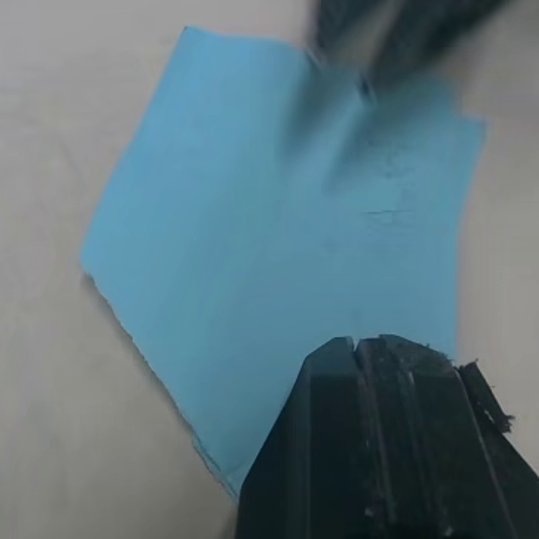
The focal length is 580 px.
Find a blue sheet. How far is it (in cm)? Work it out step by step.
Location: (277, 217)
Edge pixels: (91, 227), (456, 315)
Apparent size = sqrt((456 - 91)^2 + (315 - 227)^2) = 375 px
True size ≈ 7.5 cm
Depth = focal length * true size / apparent size = 580 * 7.5 / 375 = 11.6 cm
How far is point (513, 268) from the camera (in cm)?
11.7
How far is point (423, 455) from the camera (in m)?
0.06
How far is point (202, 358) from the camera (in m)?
0.10
